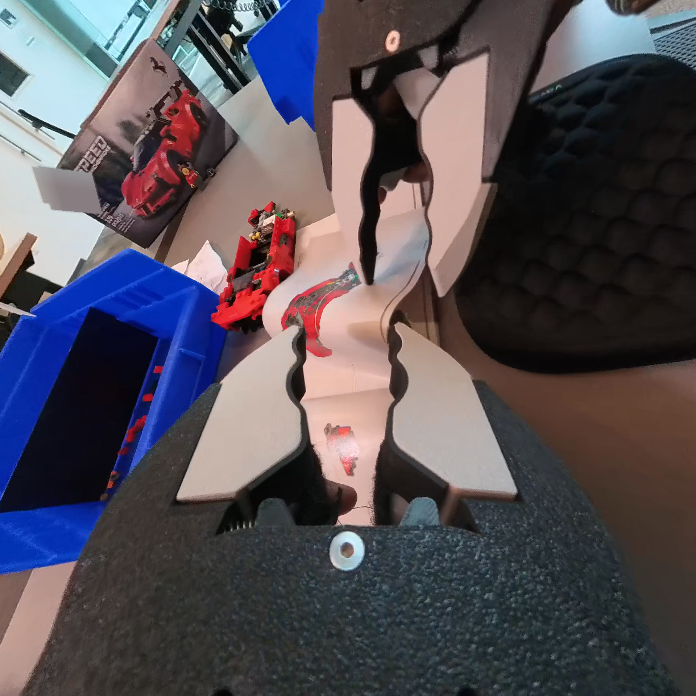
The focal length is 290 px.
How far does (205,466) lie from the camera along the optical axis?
6.8 cm

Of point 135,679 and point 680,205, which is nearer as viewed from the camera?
point 135,679

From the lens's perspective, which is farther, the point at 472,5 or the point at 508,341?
the point at 508,341

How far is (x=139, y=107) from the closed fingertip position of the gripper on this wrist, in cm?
52.2

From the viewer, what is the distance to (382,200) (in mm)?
185

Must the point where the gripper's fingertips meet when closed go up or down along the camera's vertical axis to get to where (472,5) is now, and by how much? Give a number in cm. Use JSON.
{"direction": "up", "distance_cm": 10.6}

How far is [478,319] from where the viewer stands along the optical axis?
0.156 m

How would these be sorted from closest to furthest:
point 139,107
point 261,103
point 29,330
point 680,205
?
point 680,205, point 29,330, point 139,107, point 261,103

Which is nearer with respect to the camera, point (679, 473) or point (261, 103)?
point (679, 473)

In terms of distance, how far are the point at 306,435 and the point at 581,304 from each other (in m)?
0.135

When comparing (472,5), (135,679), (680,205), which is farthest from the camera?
(680,205)

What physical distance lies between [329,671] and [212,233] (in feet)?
1.520

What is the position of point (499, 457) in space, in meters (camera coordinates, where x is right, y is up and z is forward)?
(0.036, -0.026, 0.069)

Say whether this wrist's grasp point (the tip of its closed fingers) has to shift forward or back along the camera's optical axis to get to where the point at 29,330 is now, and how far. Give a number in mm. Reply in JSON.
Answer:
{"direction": "forward", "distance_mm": 220}

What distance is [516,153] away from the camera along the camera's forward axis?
0.175 m

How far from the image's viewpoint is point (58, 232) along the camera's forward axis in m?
3.429

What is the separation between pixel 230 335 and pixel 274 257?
0.312 feet

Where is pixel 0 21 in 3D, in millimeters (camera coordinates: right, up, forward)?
(-3698, 3466, 3104)

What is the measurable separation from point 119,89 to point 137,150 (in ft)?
0.229

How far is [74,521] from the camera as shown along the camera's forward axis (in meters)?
0.231

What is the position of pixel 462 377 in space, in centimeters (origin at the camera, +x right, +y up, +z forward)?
(3.7, -1.0, 9.3)

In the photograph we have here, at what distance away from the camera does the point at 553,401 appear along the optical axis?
137mm

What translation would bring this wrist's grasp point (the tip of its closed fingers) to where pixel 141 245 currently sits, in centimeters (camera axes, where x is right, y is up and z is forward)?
(-37.4, 17.6, 38.4)

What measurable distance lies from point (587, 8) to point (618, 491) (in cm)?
32.4

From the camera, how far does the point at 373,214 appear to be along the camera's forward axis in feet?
0.534

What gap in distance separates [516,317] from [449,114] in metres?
0.092

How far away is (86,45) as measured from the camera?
3.591m
